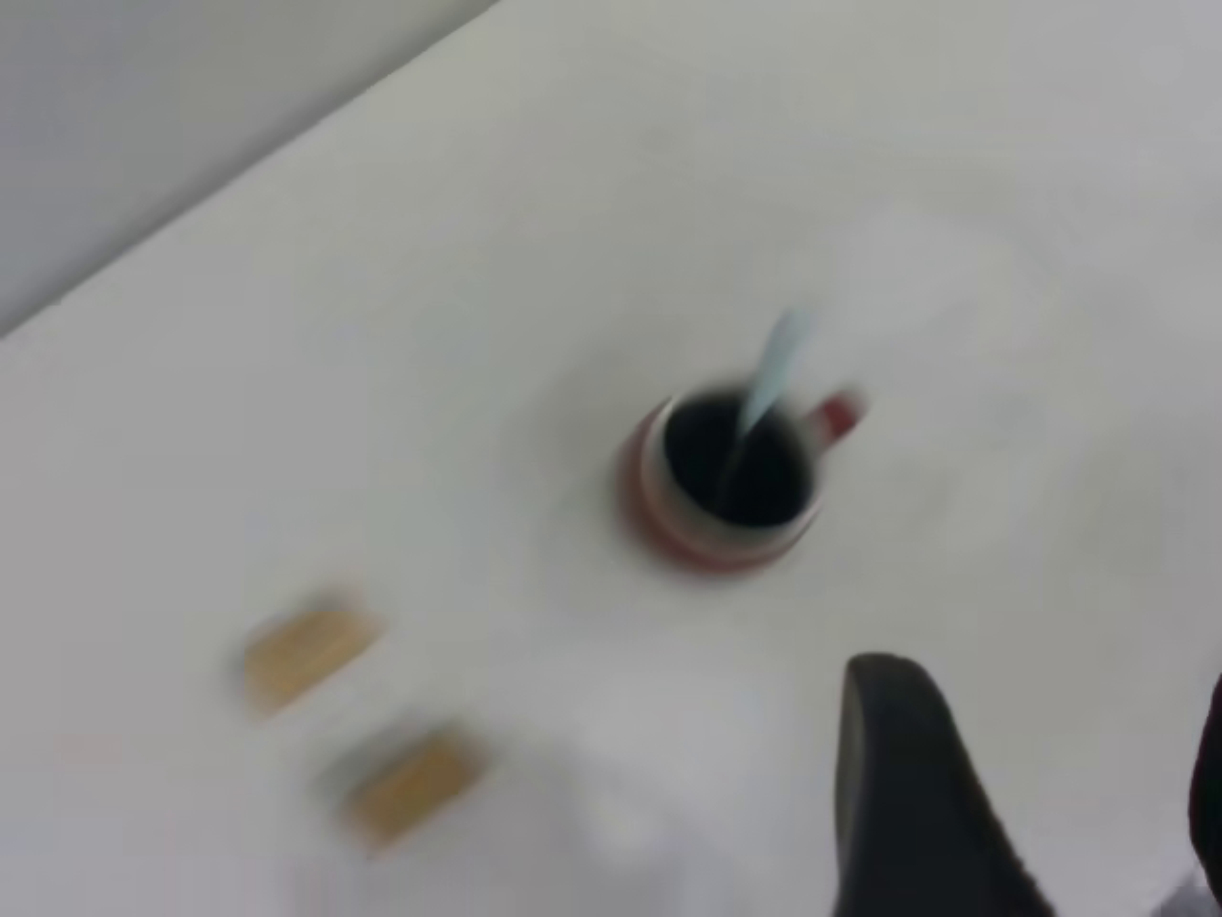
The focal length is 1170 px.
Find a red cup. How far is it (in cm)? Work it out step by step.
Location: (722, 501)
Edges: (621, 475), (819, 482)
Size in pixels = √((819 − 621)² + (482 − 475)²) = 198 px
Actual size ≈ 9.1 cm
Depth = focal length × actual size / size in pixels = 1170 × 9.1 / 198 = 53.8 cm
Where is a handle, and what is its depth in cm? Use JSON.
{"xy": [842, 411], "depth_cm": 60.9}
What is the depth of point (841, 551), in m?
0.602
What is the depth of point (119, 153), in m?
0.586
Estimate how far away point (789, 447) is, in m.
0.513
